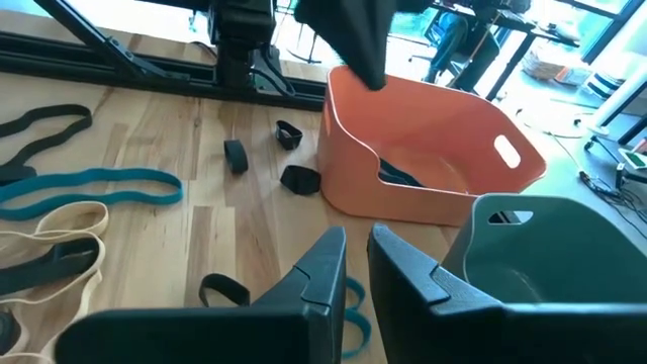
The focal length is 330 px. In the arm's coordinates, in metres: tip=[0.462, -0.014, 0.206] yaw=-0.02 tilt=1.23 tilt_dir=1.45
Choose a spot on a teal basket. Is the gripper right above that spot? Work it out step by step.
Teal basket: pixel (558, 258)
Spot straight below the gripper: below the image
Error right in the image ≈ 0.304 m
Error up in the image ≈ 0.155 m
Image right, in the arm's axes = (cos(yaw), sin(yaw)) = (cos(-0.02), sin(-0.02)) = (1.000, -0.020)
Image up, in the arm's axes = (-sin(yaw), cos(yaw)) = (0.020, 1.000)
Move = error right × image right + error up × image up = 0.304 × (1.000, -0.020) + 0.155 × (0.020, 1.000) = (0.307, 0.149) m
Goal = tip + move = (0.462, -0.014) + (0.307, 0.149) = (0.769, 0.135) m
Length of the move = √(0.307² + 0.149²) = 0.341 m
Lined up (within 0.02 m)? 0.341 ≥ 0.02, so no
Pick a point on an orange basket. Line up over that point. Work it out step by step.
Orange basket: pixel (423, 125)
Spot straight below the gripper: below the image
Error right in the image ≈ 0.183 m
Error up in the image ≈ 0.384 m
Image right, in the arm's axes = (cos(yaw), sin(yaw)) = (cos(-0.02), sin(-0.02)) = (1.000, -0.020)
Image up, in the arm's axes = (-sin(yaw), cos(yaw)) = (0.020, 1.000)
Move = error right × image right + error up × image up = 0.183 × (1.000, -0.020) + 0.384 × (0.020, 1.000) = (0.191, 0.380) m
Goal = tip + move = (0.462, -0.014) + (0.191, 0.380) = (0.653, 0.366) m
Length of the move = √(0.191² + 0.380²) = 0.425 m
Already lined up (within 0.02 m)? 0.425 ≥ 0.02, so no
